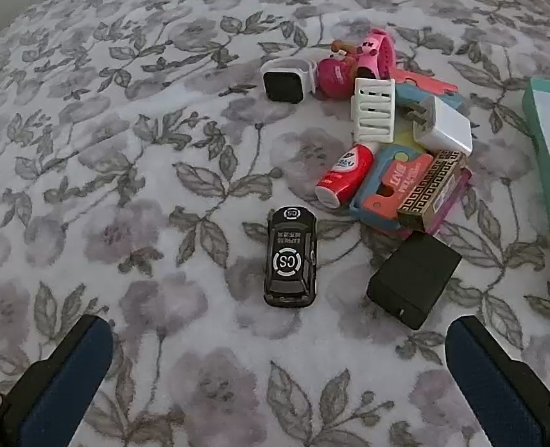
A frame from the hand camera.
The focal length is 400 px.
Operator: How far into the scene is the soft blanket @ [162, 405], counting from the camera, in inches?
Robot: The distance between the camera and the soft blanket @ [162, 405] comes out to 9.1 inches.
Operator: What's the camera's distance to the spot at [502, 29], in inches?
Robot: Looking through the camera, the spot at [502, 29] is about 15.1 inches away.
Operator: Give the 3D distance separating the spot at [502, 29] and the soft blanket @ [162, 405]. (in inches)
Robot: distance from the spot at [502, 29] to the soft blanket @ [162, 405] is roughly 20.6 inches
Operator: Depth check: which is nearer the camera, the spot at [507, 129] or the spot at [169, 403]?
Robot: Of the spot at [507, 129] and the spot at [169, 403], the shallower in depth is the spot at [169, 403].
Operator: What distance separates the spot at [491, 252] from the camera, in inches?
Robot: From the lens, the spot at [491, 252] is about 10.1 inches away.
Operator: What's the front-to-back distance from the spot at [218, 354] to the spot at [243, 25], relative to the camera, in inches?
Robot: Subtracting the depth of the spot at [218, 354] from that of the spot at [243, 25] gives 7.6 inches.
